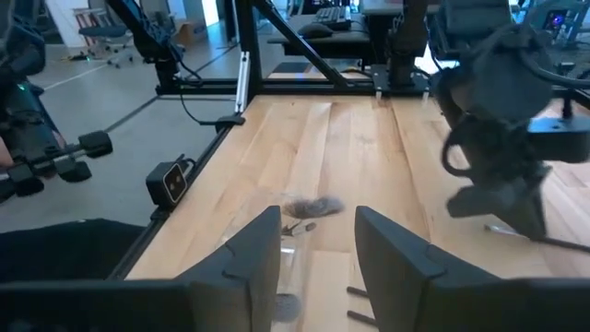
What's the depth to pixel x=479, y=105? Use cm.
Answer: approximately 25.0 cm
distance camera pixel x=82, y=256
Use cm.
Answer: approximately 52.6 cm
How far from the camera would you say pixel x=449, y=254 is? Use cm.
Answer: approximately 7.0 cm
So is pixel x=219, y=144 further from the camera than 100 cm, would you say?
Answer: no
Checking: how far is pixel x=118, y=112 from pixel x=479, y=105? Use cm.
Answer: approximately 323.0 cm
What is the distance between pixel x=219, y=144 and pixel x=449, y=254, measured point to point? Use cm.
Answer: approximately 52.8 cm
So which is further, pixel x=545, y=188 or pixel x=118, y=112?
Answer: pixel x=118, y=112
